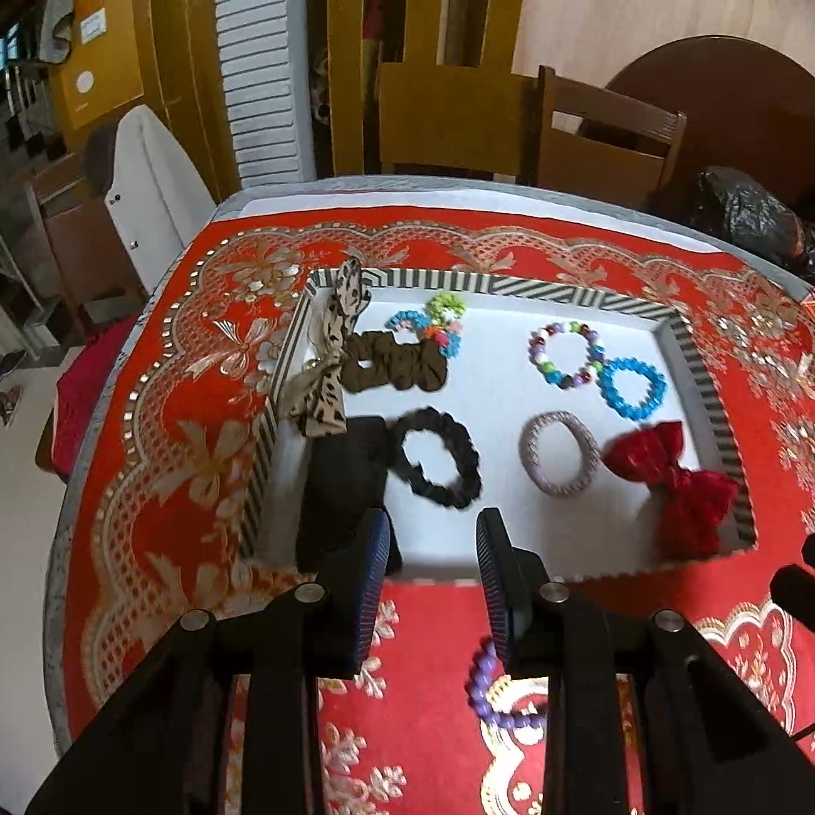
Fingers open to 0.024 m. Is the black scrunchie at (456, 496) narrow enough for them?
No
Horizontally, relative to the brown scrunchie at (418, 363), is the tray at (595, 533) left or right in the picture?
Right
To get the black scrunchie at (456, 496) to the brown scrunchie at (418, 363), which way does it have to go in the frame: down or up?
Up
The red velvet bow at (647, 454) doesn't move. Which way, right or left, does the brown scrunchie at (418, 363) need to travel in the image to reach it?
Right
